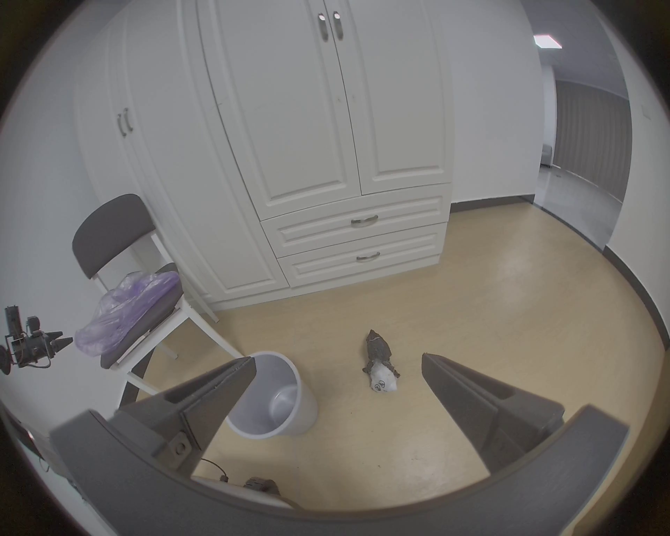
Seen from the camera, which is farther off, the spot at pixel (x=426, y=225) or the spot at pixel (x=395, y=142)?
=> the spot at pixel (x=426, y=225)
I want the depth gap: how far behind the spot at pixel (x=432, y=111) is the spot at pixel (x=232, y=250)?
=> around 26.1 cm
Along the viewing direction, how far away is the spot at pixel (x=396, y=284)?
=> around 87.8 cm
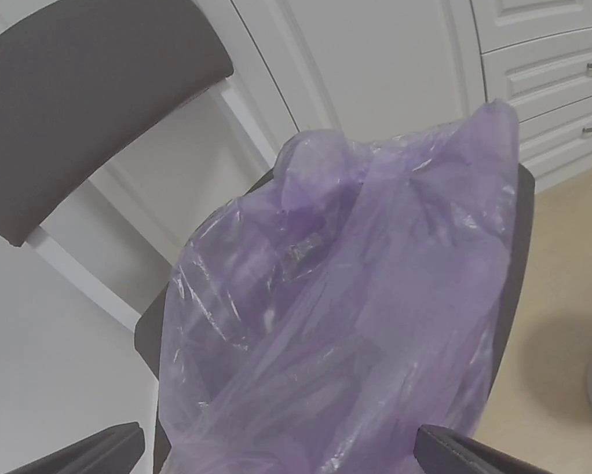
Seen from the camera, which is farther off, the spot at pixel (x=97, y=423) or the spot at pixel (x=298, y=151)?
=> the spot at pixel (x=97, y=423)
I want the depth gap: how far behind the spot at pixel (x=62, y=183) is the spot at pixel (x=200, y=113)?
=> around 21.5 cm
Along the viewing direction, how far away is the spot at pixel (x=125, y=141)?
=> around 33.2 cm
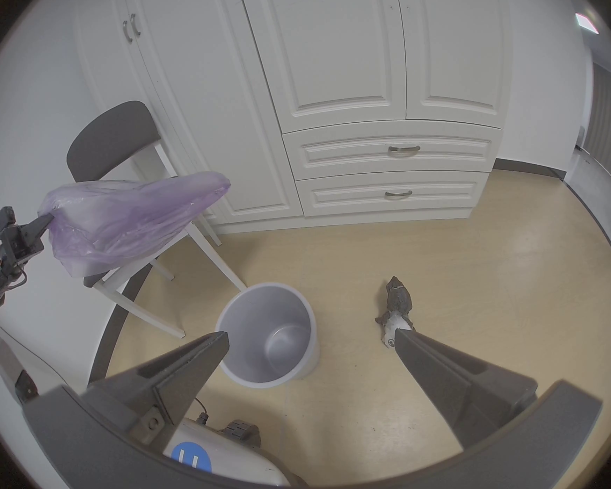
Seen from the camera, which is farther off, the spot at pixel (x=451, y=229) or the spot at pixel (x=381, y=89)?
=> the spot at pixel (x=451, y=229)
Along the viewing direction, how far away is the spot at pixel (x=280, y=220)?
=> around 86.1 cm
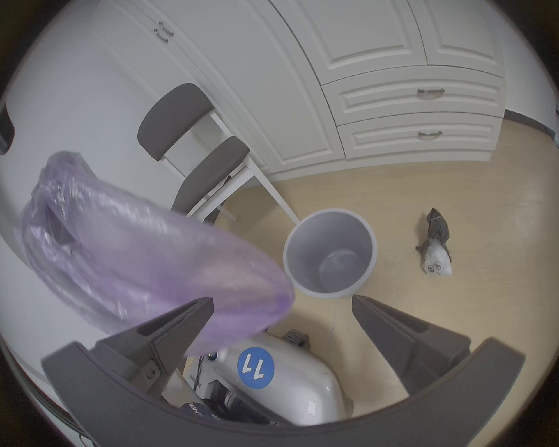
Seen from the camera, which is farther off, the spot at pixel (x=181, y=132) or the spot at pixel (x=333, y=333)?
=> the spot at pixel (x=181, y=132)
Along the viewing direction, how far away is the spot at pixel (x=229, y=210)?
=> around 115.6 cm
